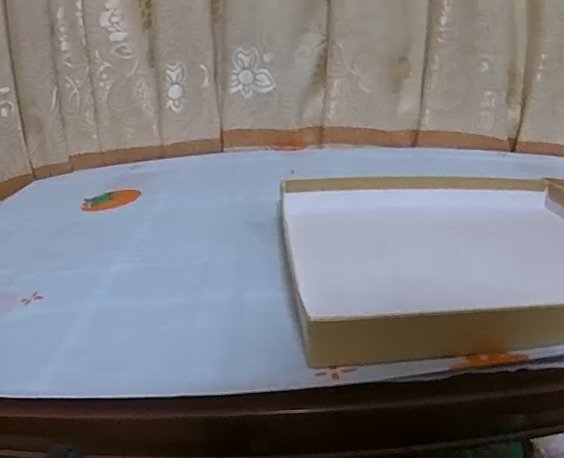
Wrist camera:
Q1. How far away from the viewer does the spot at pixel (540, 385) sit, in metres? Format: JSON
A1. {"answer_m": 0.214}

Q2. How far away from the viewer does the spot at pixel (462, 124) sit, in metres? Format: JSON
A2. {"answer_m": 0.745}

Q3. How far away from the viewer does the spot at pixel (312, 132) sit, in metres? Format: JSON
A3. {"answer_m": 0.752}

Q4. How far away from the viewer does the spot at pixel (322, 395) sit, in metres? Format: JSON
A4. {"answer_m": 0.215}

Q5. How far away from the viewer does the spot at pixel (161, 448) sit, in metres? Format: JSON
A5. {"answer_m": 0.214}

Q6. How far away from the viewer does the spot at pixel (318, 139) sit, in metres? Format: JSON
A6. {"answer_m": 0.756}

